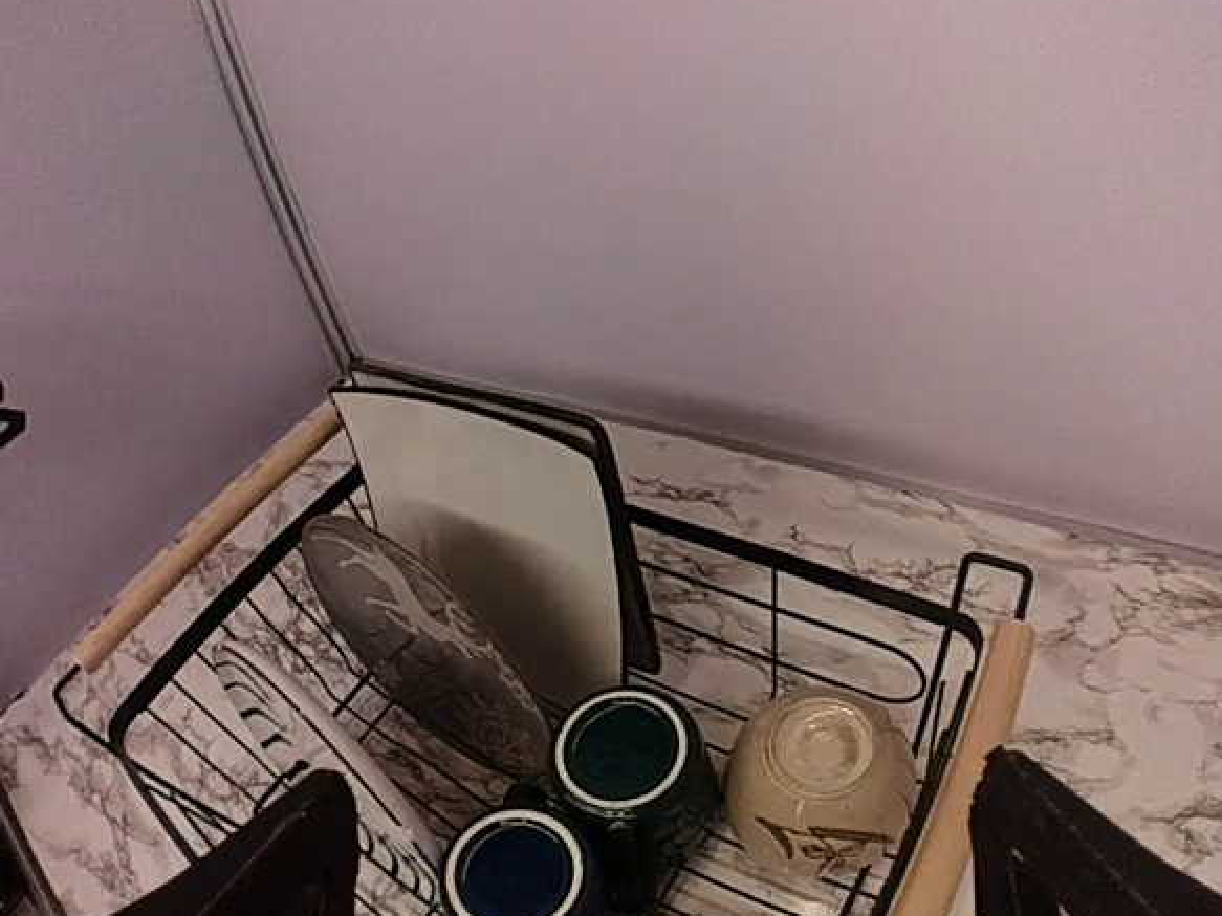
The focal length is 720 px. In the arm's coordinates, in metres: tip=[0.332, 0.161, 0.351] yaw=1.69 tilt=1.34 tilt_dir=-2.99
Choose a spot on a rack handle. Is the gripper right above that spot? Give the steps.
Rack handle: at (216, 520)
Going straight down, the gripper lands: below the image
Gap right in the image ≈ -0.306 m
Gap up in the image ≈ 0.252 m
Image right, in the arm's axes = (cos(yaw), sin(yaw)) = (cos(1.69), sin(1.69)) = (-0.119, 0.993)
Image up, in the arm's axes = (-sin(yaw), cos(yaw)) = (-0.993, -0.119)
Move = gap right × image right + gap up × image up = -0.306 × (-0.119, 0.993) + 0.252 × (-0.993, -0.119) = (-0.214, -0.334) m
Target = tip + move = (0.332, 0.161) + (-0.214, -0.334) = (0.118, -0.173) m
Distance to move = √((-0.214)² + (-0.334)²) = 0.397 m
Lined up (within 0.02 m)? 0.397 ≥ 0.02, so no
